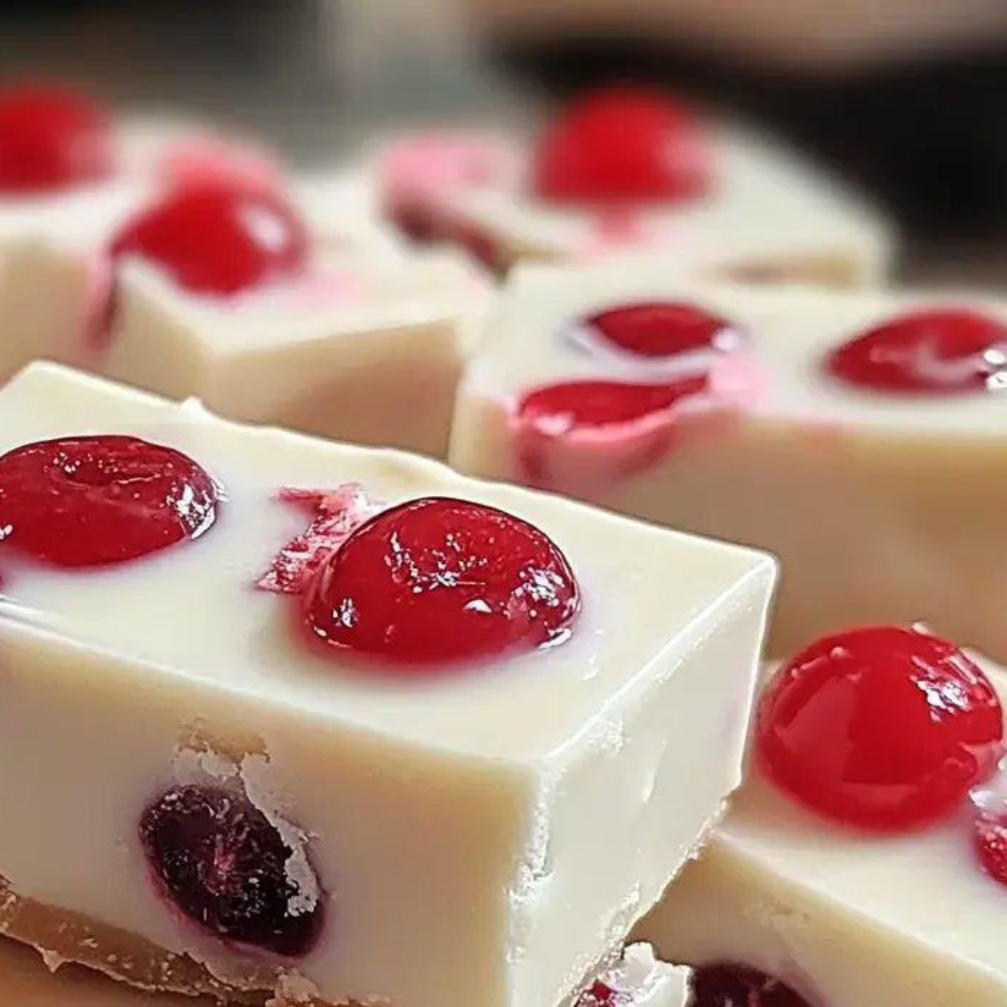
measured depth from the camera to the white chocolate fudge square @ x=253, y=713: 0.22 m.
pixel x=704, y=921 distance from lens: 0.25 m.
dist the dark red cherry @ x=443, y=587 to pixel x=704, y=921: 0.04 m.
